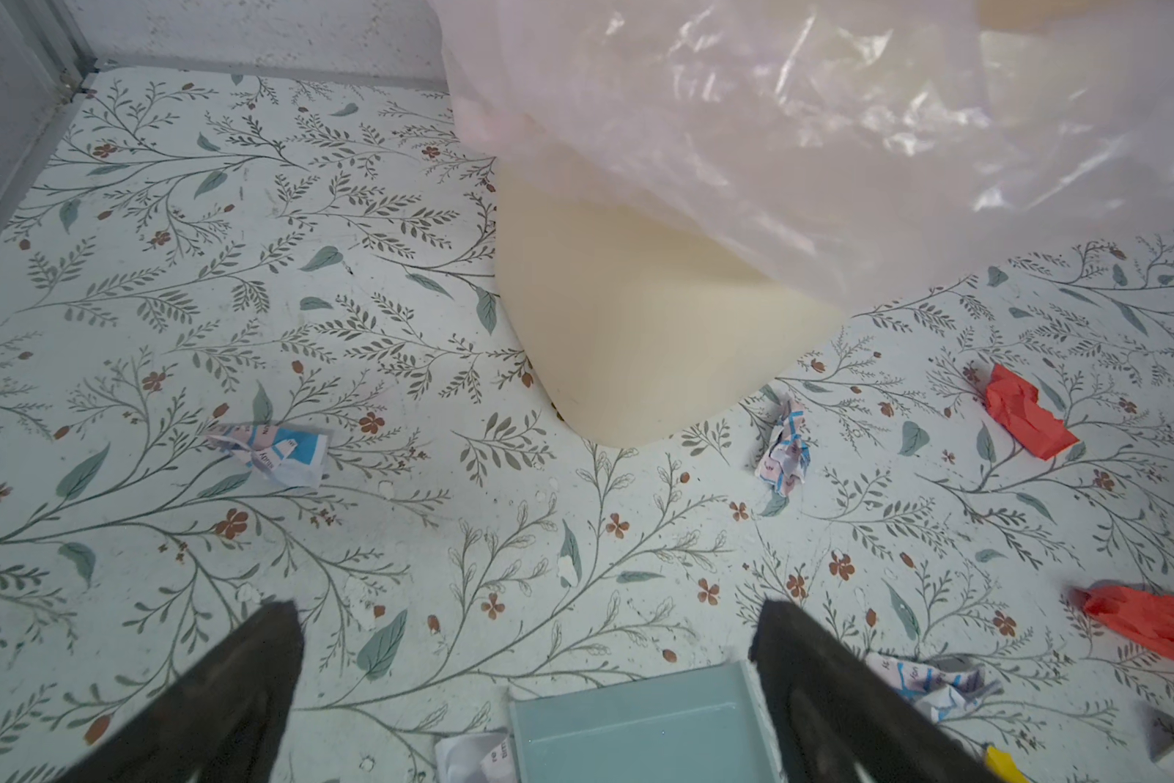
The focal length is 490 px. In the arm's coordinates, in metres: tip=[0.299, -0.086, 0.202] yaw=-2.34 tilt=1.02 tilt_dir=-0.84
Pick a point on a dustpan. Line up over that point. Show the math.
Dustpan: pixel (627, 740)
Going straight down, the gripper lands at: (476, 662)
Gap right in the picture ≈ 0.079 m
Gap up in the picture ≈ -0.032 m
Picture right, in the arm's axes = (cos(yaw), sin(yaw)) = (cos(-2.34), sin(-2.34)) = (-0.696, -0.718)
Picture up, in the arm's axes = (-sin(yaw), cos(yaw)) = (0.718, -0.696)
Move = gap right × picture right + gap up × picture up = 0.079 × (-0.696, -0.718) + (-0.032) × (0.718, -0.696) = (-0.078, -0.034) m
Target = tip + move = (0.299, -0.086) + (-0.078, -0.034) = (0.221, -0.120) m
Distance to move = √((-0.078)² + (-0.034)²) = 0.085 m
Lined up to begin with (within 0.02 m)? 0.085 ≥ 0.02, so no
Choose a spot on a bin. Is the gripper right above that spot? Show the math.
Bin: pixel (627, 339)
Going straight down, the gripper lands at: (476, 662)
Gap right in the picture ≈ 0.053 m
Gap up in the picture ≈ 0.112 m
Picture right, in the arm's axes = (cos(yaw), sin(yaw)) = (cos(-2.34), sin(-2.34)) = (-0.696, -0.718)
Picture up, in the arm's axes = (-sin(yaw), cos(yaw)) = (0.718, -0.696)
Move = gap right × picture right + gap up × picture up = 0.053 × (-0.696, -0.718) + 0.112 × (0.718, -0.696) = (0.044, -0.116) m
Target = tip + move = (0.299, -0.086) + (0.044, -0.116) = (0.343, -0.202) m
Distance to move = √(0.044² + (-0.116)²) = 0.124 m
Lined up (within 0.02 m)? 0.124 ≥ 0.02, so no
